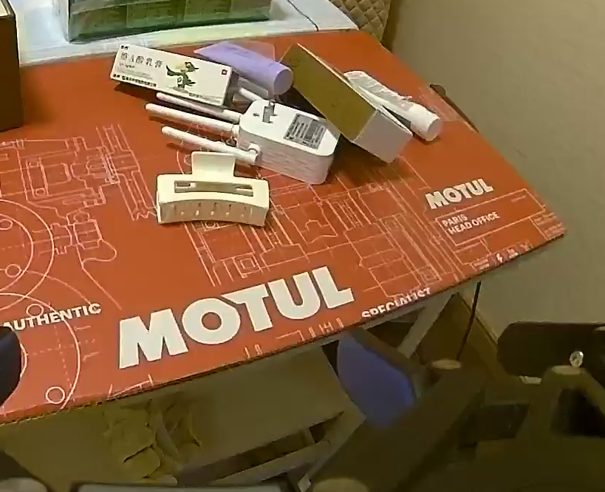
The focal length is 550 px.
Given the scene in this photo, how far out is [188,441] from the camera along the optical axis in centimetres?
68.3

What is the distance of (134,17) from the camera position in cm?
58.3

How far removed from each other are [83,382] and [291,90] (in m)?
0.356

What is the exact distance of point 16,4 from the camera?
605 mm

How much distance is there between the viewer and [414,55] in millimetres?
1285

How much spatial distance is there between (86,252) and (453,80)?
1048 mm

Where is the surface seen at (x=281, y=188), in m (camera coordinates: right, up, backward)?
(-0.018, 0.050, -0.478)

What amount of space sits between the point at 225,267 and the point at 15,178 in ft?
0.641

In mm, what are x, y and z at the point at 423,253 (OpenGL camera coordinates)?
(104, -7, -465)

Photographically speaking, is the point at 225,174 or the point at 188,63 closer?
the point at 225,174

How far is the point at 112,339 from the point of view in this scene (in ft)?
1.125

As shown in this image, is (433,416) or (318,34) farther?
(318,34)

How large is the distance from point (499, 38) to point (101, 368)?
105.4 cm

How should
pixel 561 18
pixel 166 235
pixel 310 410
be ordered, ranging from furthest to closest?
pixel 561 18, pixel 310 410, pixel 166 235

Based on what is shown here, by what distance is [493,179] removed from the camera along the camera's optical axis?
558mm

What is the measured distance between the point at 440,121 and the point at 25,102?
16.97 inches

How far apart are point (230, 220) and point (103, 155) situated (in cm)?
13.3

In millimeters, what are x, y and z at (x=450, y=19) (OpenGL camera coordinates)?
(359, 499, -1155)

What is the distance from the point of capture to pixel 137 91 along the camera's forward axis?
1.745 ft

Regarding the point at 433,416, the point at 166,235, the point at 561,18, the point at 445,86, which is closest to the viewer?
the point at 433,416

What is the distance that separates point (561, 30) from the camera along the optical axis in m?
0.938

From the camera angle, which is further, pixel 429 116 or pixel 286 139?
pixel 429 116

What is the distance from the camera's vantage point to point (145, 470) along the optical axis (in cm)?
63.6
